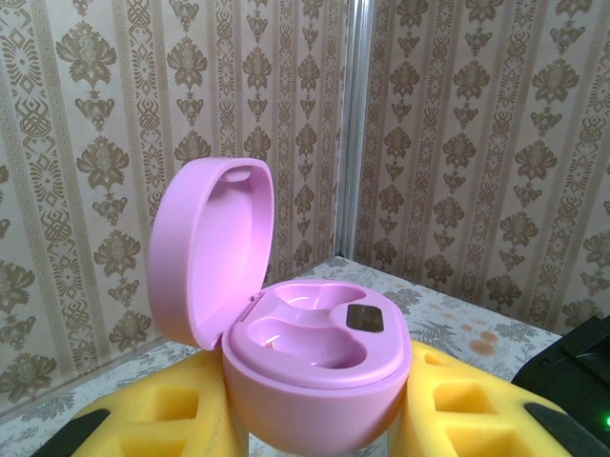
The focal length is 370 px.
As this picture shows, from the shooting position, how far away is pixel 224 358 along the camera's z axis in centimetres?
7.0

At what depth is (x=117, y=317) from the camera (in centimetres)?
57.8

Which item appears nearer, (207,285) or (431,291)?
(207,285)

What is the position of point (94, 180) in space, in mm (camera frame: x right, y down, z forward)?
(-291, -67, 503)

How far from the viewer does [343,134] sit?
2.957 feet

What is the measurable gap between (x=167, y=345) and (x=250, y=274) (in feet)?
1.857

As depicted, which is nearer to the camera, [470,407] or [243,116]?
[470,407]

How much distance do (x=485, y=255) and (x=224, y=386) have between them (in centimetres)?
80.5

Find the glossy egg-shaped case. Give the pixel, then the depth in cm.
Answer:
(319, 371), 6.3 cm

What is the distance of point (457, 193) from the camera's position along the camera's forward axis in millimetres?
783

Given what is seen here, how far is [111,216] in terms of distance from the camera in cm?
53.2

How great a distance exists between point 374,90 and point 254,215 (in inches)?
32.29

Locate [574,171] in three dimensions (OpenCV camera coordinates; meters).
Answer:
(0.464, -0.100, 0.641)

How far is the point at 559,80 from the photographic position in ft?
2.051

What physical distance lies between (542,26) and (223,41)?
53.7 cm

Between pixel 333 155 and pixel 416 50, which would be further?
pixel 333 155

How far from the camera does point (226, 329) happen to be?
8.0 centimetres

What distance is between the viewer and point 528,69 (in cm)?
65.0
